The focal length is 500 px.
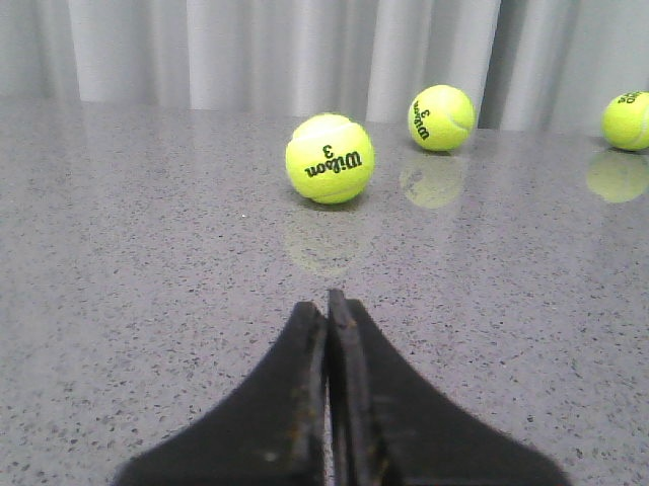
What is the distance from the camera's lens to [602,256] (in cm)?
33.1

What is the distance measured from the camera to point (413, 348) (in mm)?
236

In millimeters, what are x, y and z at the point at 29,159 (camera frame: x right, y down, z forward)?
(-267, -55, 454)

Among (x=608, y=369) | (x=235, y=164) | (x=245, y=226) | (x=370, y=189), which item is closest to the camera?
(x=608, y=369)

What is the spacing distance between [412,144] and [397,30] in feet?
0.502

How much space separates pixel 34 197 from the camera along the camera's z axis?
0.376 m

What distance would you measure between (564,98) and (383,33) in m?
0.257

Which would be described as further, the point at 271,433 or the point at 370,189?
the point at 370,189

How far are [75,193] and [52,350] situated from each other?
19.5cm

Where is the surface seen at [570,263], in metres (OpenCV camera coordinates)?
(0.157, 0.028, 0.321)

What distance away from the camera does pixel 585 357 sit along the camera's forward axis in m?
0.237

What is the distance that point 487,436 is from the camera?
6.6 cm

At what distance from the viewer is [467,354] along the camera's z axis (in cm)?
23.4

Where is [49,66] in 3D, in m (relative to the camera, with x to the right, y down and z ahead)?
(-0.374, -0.209, 0.679)

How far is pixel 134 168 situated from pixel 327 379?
0.387 m

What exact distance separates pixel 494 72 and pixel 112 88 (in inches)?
19.79

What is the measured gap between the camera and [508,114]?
65.1 centimetres

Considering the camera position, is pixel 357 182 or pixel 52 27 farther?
pixel 52 27

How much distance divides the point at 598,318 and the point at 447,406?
0.232m

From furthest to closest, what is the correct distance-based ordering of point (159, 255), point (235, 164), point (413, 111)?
point (413, 111)
point (235, 164)
point (159, 255)

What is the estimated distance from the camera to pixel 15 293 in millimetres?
263

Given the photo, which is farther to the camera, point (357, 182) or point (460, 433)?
point (357, 182)

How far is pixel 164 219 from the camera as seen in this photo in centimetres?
35.4
